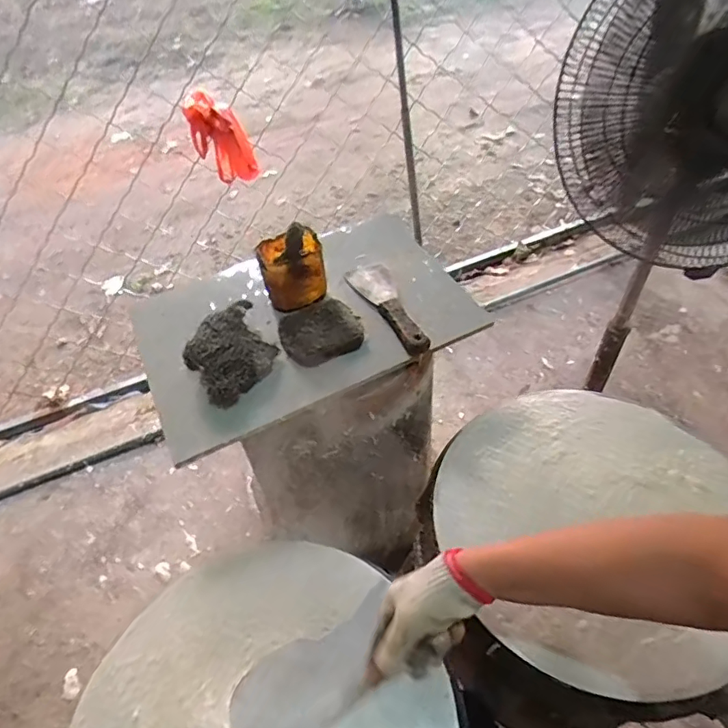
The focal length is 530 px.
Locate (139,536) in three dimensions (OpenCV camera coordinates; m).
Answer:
(-0.663, 0.511, 1.562)

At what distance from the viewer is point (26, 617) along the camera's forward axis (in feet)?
4.688

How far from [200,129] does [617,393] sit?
1.671m

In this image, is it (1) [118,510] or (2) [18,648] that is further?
(1) [118,510]

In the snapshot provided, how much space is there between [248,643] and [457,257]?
2238 mm

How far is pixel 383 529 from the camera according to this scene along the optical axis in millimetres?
1072

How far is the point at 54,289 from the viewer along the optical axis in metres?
2.482

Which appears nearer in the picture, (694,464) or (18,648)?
(694,464)

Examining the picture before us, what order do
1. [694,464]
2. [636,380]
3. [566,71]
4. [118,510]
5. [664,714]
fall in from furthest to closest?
[636,380], [118,510], [566,71], [694,464], [664,714]

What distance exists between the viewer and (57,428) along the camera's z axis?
188.2 centimetres

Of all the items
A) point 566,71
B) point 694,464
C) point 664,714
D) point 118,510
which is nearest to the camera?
point 664,714

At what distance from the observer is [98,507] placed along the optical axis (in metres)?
1.631

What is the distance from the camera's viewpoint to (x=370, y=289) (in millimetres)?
824

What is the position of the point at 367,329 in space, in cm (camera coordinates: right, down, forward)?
(0.4, -5.0, 77.0)

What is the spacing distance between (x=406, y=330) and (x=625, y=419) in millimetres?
341

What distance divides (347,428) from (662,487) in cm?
41.5

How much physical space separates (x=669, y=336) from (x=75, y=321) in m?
2.537

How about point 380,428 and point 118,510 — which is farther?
point 118,510

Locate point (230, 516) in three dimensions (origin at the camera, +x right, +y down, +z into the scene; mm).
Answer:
(-400, 458, 1589)

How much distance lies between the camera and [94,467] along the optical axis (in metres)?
1.739

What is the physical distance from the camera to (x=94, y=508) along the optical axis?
1631 mm

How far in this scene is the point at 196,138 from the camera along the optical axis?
1.648 meters

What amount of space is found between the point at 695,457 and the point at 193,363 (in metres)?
0.681
